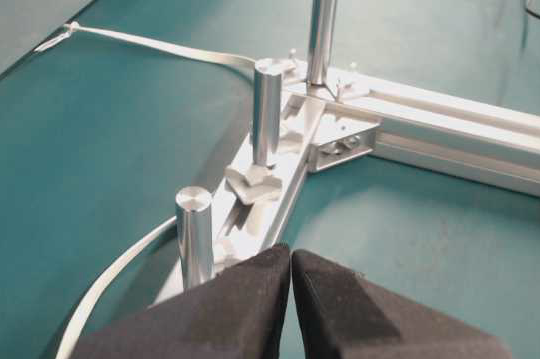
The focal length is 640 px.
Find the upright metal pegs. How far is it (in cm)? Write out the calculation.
Location: (195, 235)
Endpoints: (178, 237), (213, 237)
Apparent size = 213 - 178 = 35 px
True size ~ 1.1 cm
Depth = focal length * true size / apparent size = 640 * 1.1 / 35 = 20.1 cm
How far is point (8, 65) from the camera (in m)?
0.38
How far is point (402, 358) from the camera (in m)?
0.09
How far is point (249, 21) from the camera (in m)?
0.44
